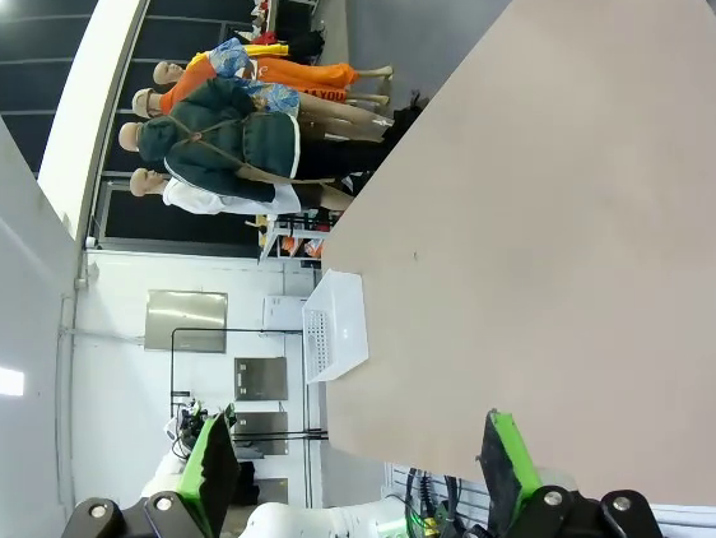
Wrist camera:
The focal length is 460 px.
Question: please estimate depth for the point at (265, 145)
A rough figure will do.
Answer: It's roughly 2.1 m from the lens.

Question: what depth is the point at (582, 307) at
A rough figure will do.
Answer: About 0.4 m.

Question: The point at (412, 330): less than 1.6 m from camera?
Answer: Yes

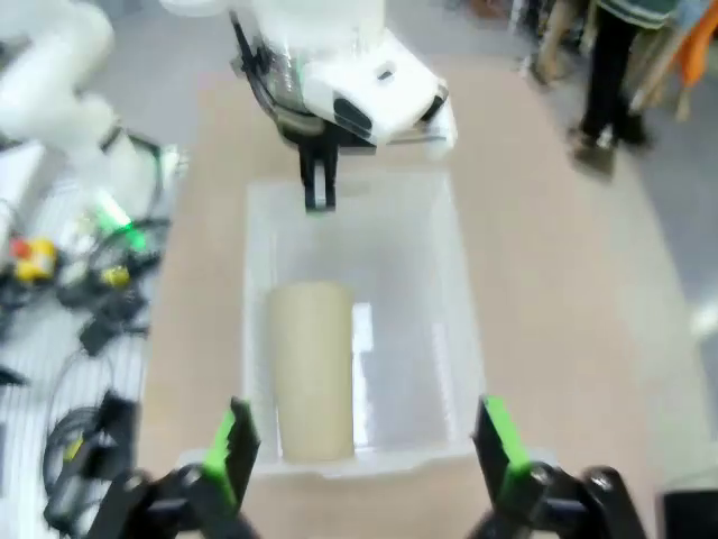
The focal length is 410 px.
Question: please estimate depth for the point at (633, 207)
A rough figure will do.
Answer: It's roughly 1.5 m from the lens.

Question: what depth is the point at (563, 66) at
A rough figure will do.
Answer: About 2.0 m.

Question: The point at (660, 199): less than 0.8 m from camera?
Answer: No

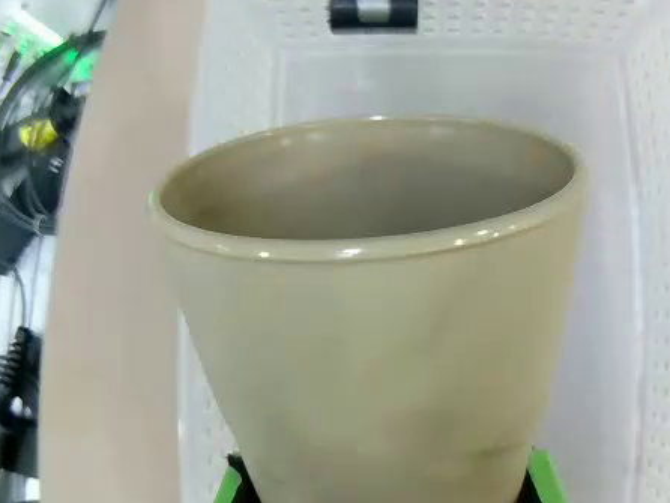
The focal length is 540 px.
Question: please estimate depth for the point at (119, 340)
A rough figure will do.
Answer: It's roughly 0.3 m from the lens.

Question: what depth is the point at (574, 2) at
A rough figure will do.
Answer: About 0.2 m.

Question: The point at (394, 126): less than 0.3 m from camera?
Answer: Yes

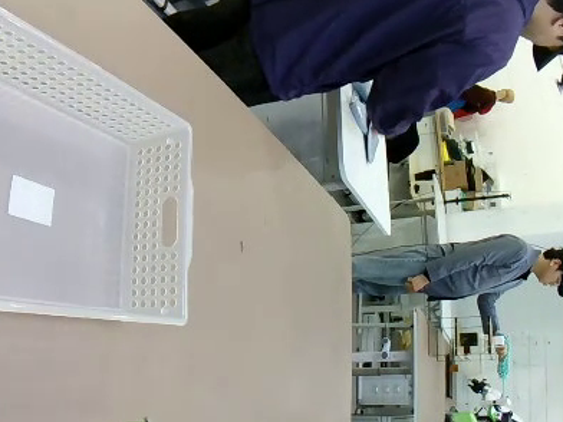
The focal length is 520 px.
Question: please estimate depth for the point at (536, 379)
A rough figure will do.
Answer: It's roughly 4.1 m from the lens.

Question: what depth is the point at (244, 121) at
A rough figure will do.
Answer: About 0.8 m.

Question: The point at (246, 72): less than 0.56 m from camera?
Answer: No

